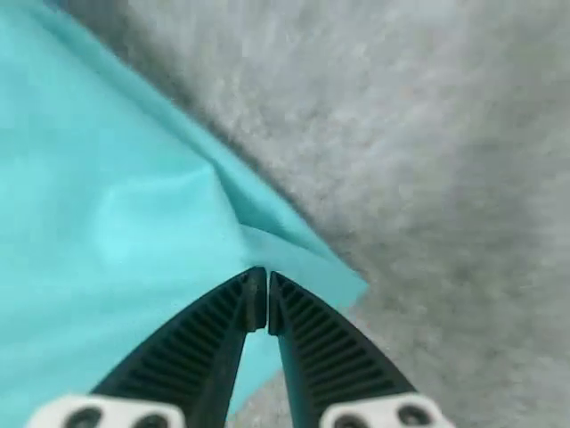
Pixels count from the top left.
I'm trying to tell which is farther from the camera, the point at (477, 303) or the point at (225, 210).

the point at (477, 303)

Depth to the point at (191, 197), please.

14.6 cm

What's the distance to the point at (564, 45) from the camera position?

15.1 cm

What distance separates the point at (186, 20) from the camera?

14.2 cm

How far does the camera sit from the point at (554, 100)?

15.6 cm

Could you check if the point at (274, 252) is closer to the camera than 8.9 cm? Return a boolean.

false

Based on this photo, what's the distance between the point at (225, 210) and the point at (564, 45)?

14.1 cm

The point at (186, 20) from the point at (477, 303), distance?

16.1 cm

